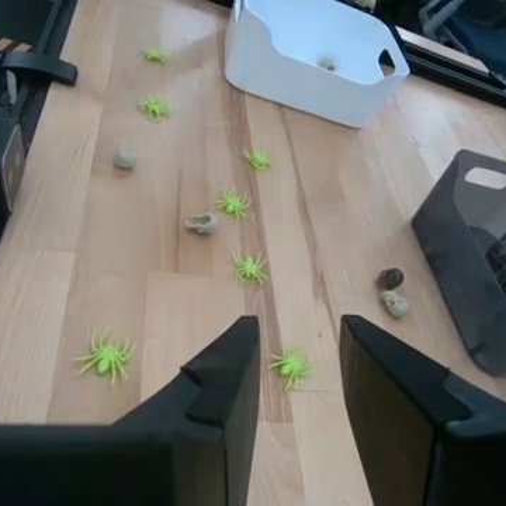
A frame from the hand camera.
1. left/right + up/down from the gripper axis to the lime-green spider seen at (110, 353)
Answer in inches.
left 4 in / down 4 in
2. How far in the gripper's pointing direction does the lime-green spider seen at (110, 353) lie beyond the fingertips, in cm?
13 cm
